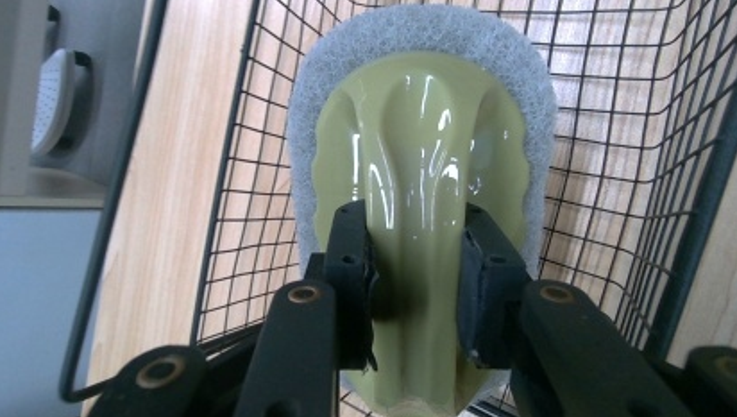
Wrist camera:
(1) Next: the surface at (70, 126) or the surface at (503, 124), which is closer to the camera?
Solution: the surface at (503, 124)
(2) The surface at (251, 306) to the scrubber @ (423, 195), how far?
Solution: 201 mm
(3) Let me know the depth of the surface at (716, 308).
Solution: 140 mm
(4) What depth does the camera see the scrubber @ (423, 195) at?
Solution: 85 mm
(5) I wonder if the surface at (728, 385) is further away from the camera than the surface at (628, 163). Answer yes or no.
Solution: no
